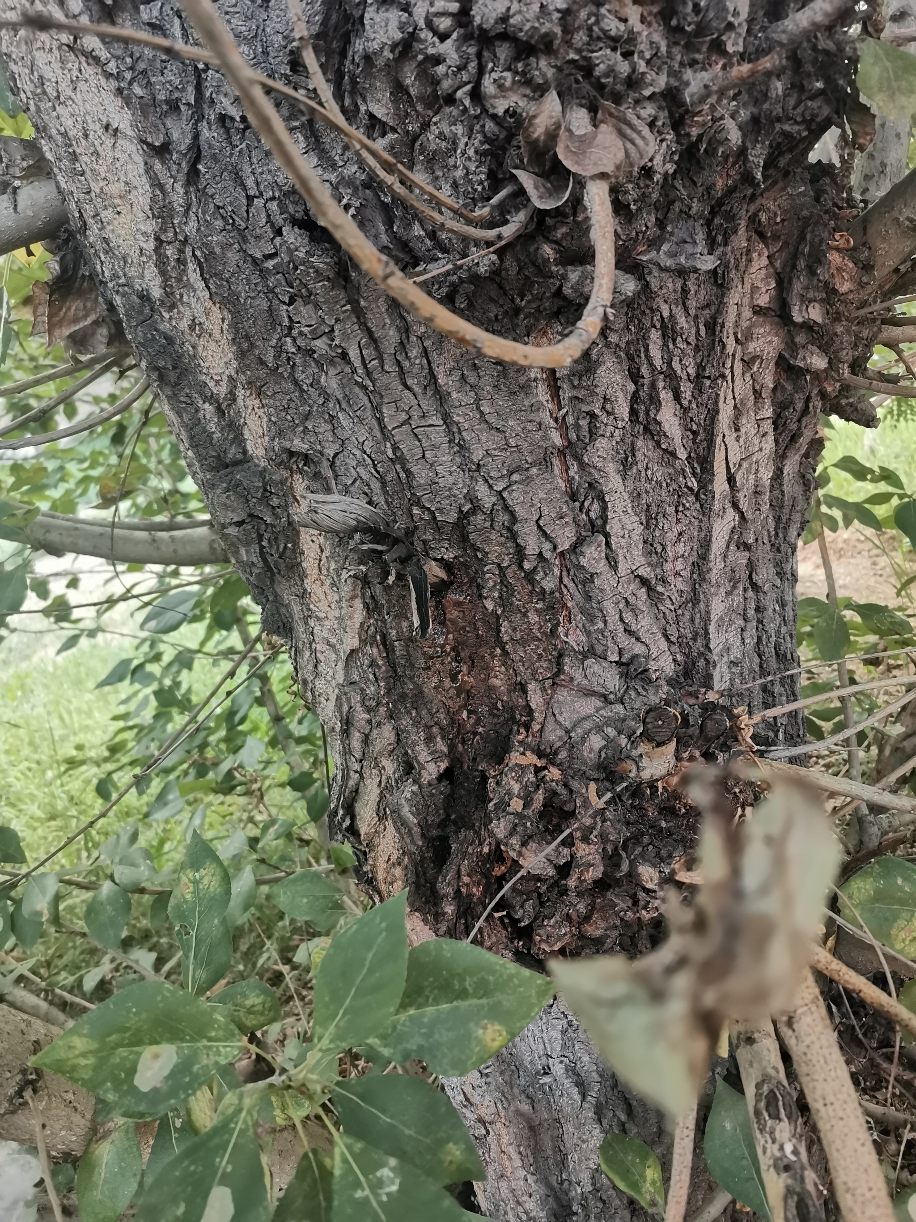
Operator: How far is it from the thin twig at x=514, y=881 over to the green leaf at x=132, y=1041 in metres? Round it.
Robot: 0.17 metres.
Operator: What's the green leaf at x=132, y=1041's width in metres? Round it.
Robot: 0.05 metres.
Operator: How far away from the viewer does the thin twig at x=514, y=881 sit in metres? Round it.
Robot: 0.43 metres.
